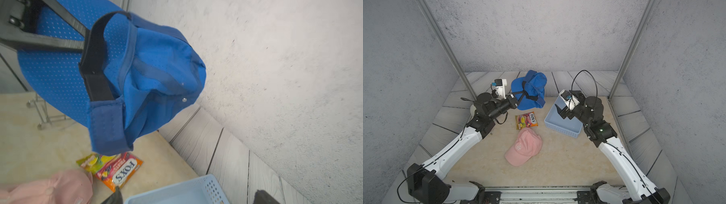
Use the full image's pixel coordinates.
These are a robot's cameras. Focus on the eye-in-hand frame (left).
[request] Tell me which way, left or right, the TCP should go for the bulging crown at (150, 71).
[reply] left
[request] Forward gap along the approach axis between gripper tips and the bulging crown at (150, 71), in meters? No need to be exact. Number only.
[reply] 0.10
